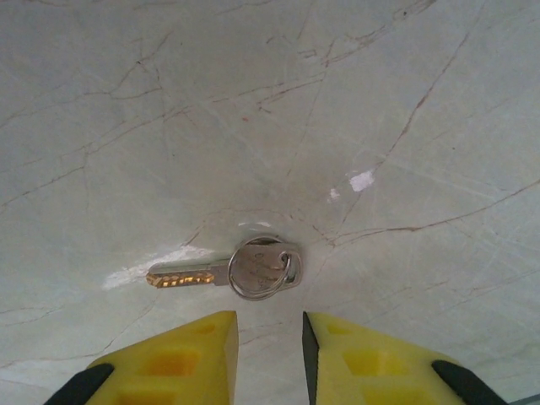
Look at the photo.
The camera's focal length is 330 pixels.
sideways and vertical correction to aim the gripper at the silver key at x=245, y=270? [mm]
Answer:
9 mm left, 3 mm up
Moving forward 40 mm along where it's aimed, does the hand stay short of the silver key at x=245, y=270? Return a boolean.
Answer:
false
